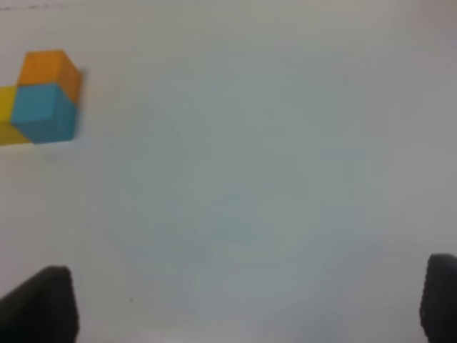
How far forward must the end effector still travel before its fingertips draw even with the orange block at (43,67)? 31.7 cm
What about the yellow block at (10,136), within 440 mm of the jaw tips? Yep
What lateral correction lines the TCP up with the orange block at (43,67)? Left: 16.5 cm
